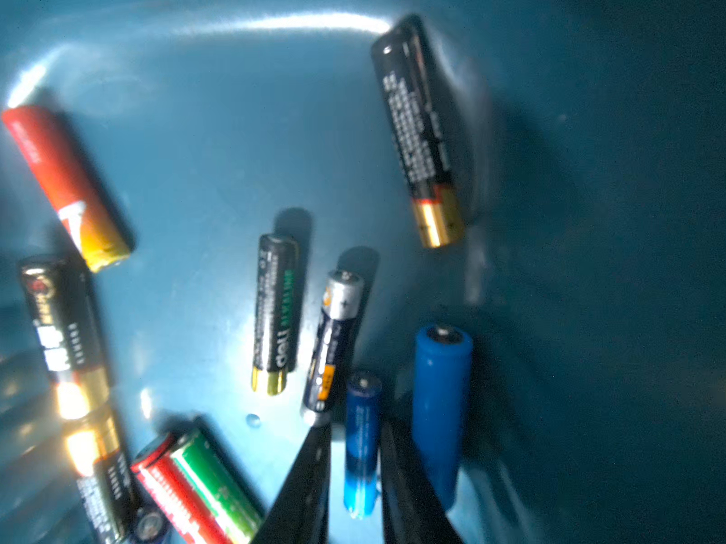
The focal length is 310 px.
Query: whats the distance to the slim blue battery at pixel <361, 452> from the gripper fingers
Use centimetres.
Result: 1.0 centimetres.
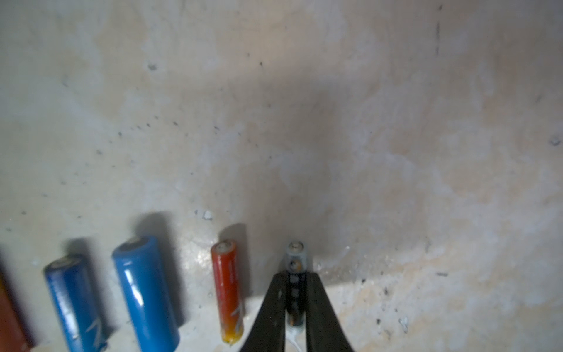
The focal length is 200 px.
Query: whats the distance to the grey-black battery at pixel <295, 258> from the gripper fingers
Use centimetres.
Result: 1.8 centimetres.
